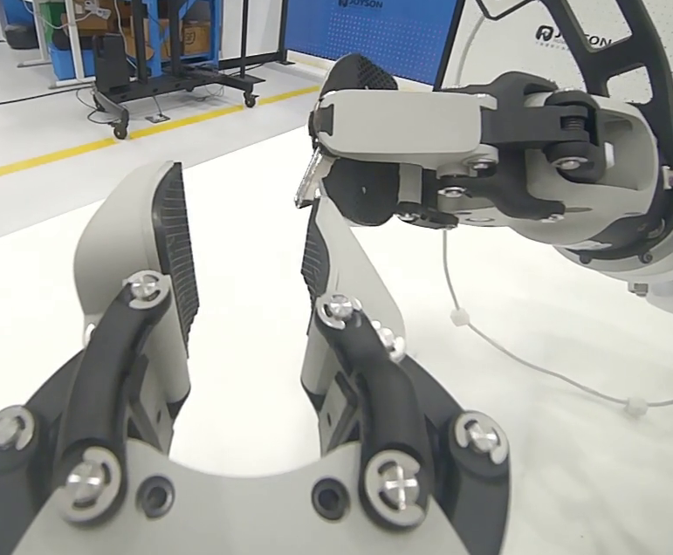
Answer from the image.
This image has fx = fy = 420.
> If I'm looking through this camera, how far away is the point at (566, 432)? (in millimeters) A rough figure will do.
335 millimeters.
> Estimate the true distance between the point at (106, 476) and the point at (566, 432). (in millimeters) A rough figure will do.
342 millimeters.
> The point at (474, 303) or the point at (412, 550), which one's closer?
The point at (412, 550).
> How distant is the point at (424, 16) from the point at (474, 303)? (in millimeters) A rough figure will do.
3139 millimeters.
